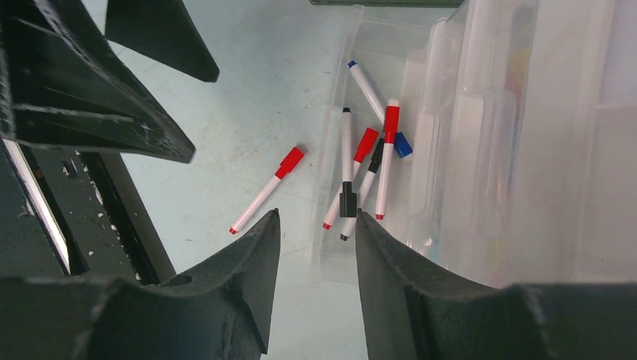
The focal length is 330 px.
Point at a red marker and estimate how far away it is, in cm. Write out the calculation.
Location: (288, 164)
Edge pixels: (231, 233), (300, 150)
Size in the image = sqrt((300 - 231)**2 + (233 - 150)**2) = 108 px
Real size ~ 10.5 cm
Distance = focal length * real size / size in the image = 330 * 10.5 / 108 = 32.1 cm
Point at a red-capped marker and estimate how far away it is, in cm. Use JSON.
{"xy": [366, 145], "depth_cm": 30.6}
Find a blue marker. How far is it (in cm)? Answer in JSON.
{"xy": [401, 145], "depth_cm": 30.6}
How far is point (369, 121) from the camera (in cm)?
32.5
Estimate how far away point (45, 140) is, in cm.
15.4
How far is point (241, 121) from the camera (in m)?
0.320
